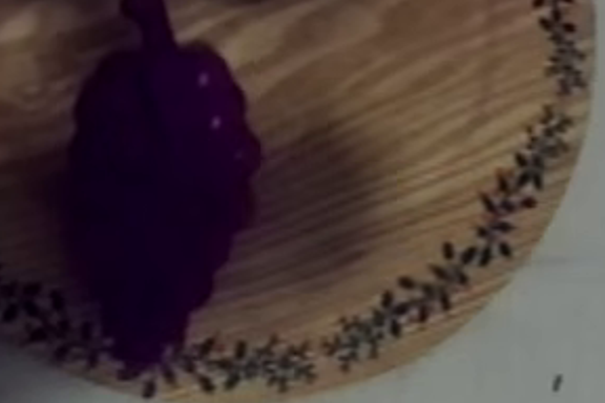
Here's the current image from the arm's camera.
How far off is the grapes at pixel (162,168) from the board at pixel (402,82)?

The board and the grapes are 11.1 centimeters apart.

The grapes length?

The longest side of the grapes is approximately 11.3 centimeters.

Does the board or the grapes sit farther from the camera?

Between the board and the grapes, the one lying at greater depth is the board.

